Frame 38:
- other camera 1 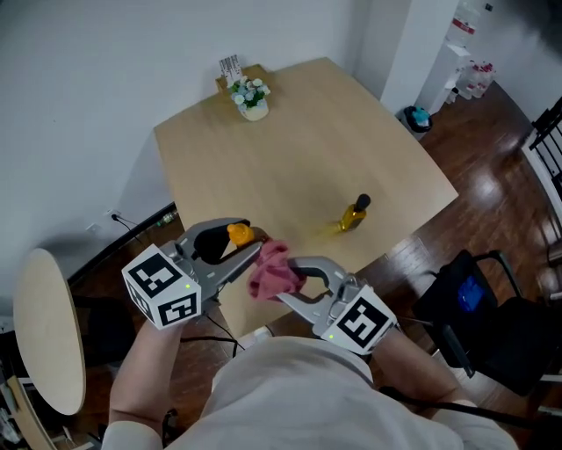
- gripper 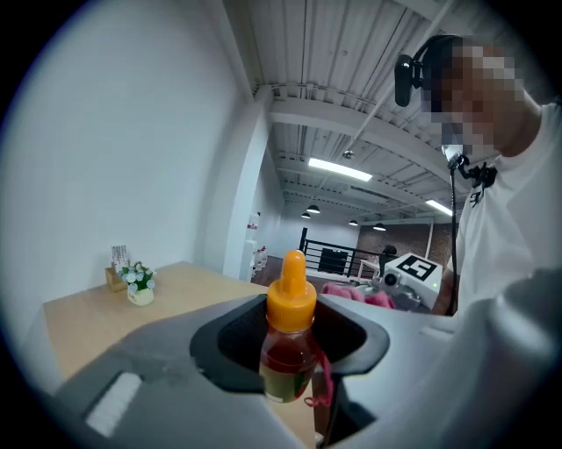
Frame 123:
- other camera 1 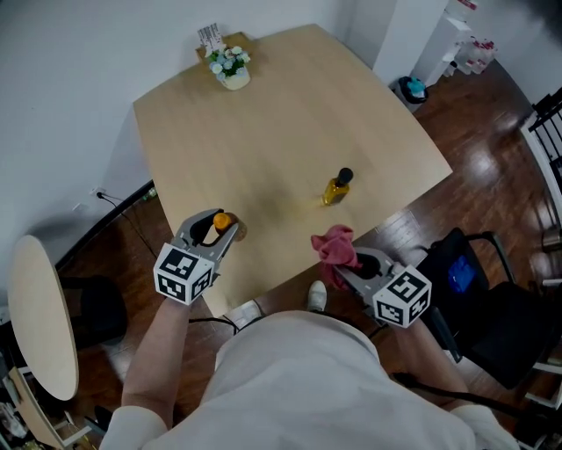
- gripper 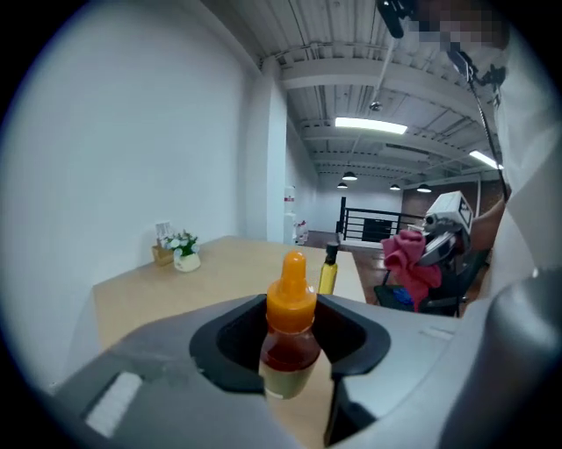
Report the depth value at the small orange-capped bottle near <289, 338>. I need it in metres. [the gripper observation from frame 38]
about 0.08m
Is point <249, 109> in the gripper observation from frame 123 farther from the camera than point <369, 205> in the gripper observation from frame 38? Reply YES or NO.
NO
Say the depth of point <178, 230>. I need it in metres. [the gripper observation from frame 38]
about 0.86m
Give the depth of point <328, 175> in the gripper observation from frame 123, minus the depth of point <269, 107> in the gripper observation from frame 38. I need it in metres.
3.38m
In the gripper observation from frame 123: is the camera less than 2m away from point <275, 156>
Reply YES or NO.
YES
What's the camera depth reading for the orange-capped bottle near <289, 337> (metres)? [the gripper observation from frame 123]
about 0.08m
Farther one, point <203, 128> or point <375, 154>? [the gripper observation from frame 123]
point <375, 154>
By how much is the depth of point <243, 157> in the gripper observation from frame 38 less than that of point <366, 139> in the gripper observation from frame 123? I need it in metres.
1.26m
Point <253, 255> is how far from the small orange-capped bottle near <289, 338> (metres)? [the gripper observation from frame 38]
about 2.15m
